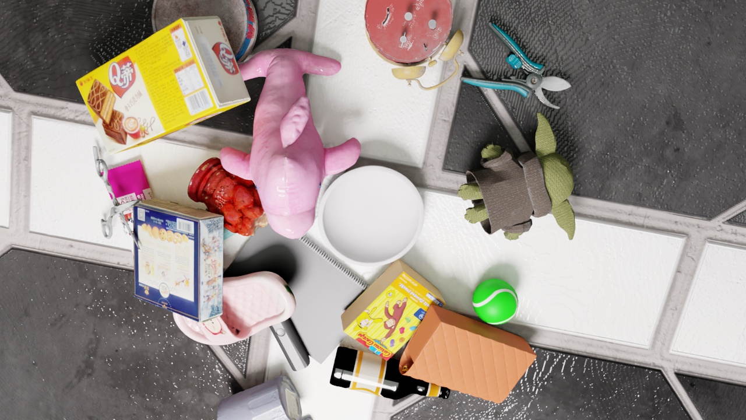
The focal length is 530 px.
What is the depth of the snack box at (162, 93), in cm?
68.9
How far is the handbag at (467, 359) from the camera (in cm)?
79.2
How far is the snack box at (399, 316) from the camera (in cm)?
78.9
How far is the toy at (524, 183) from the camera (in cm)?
73.1
